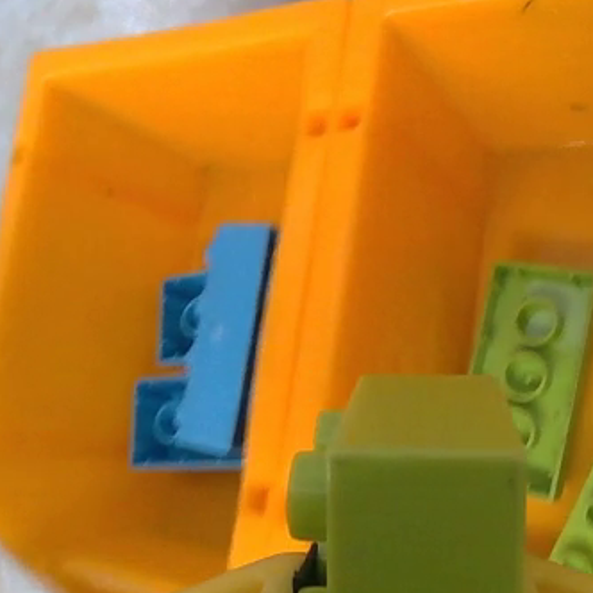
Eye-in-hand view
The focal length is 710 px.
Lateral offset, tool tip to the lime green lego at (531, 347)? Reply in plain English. Lining my fingers up with the lime green lego at (531, 347) takes a sideways move of 3.8cm to the right.
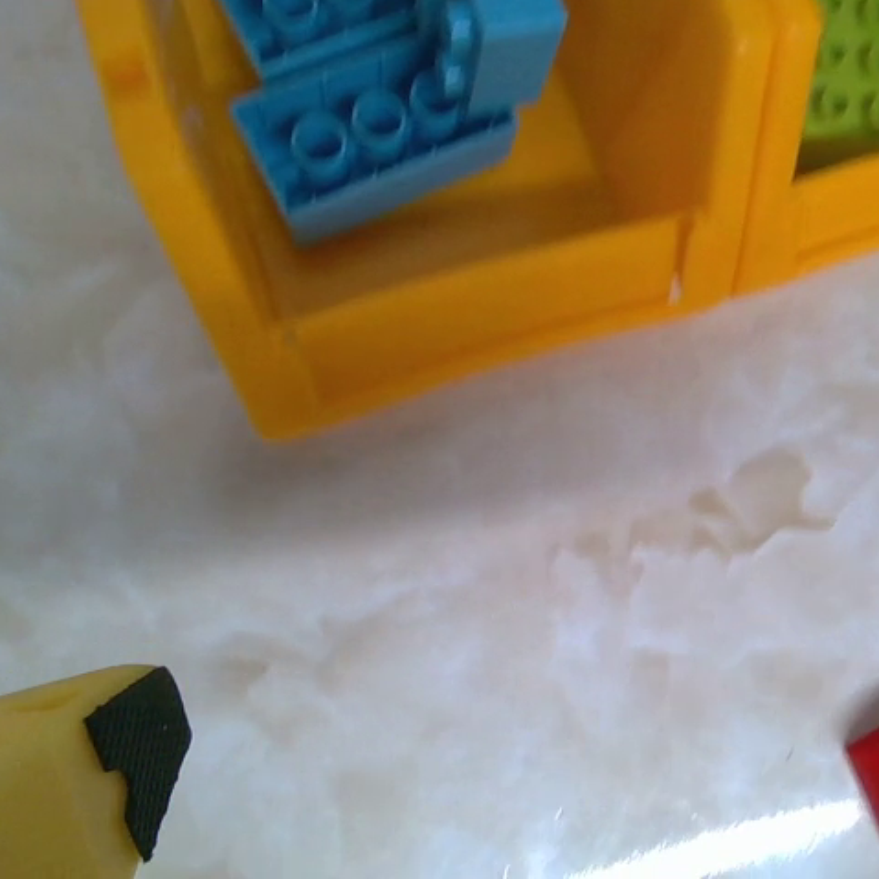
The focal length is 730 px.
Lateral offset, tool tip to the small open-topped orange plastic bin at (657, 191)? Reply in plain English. Lining my fingers up with the small open-topped orange plastic bin at (657, 191) takes a sideways move of 3.1cm to the right.
